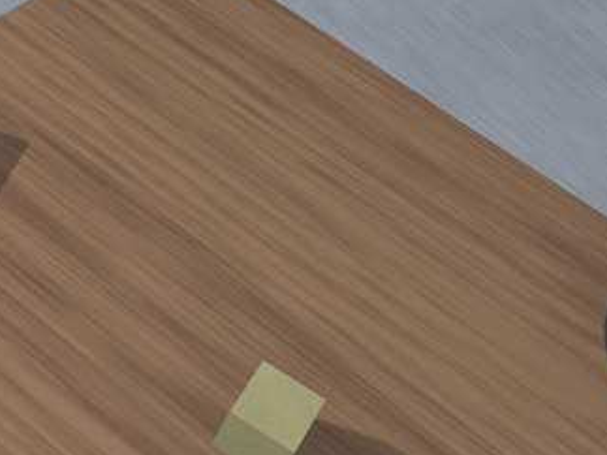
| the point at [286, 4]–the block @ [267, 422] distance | 21.1 centimetres. |
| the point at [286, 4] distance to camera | 40.0 centimetres. |
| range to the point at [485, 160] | 37.1 centimetres. |
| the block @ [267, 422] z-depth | 24.5 centimetres. |
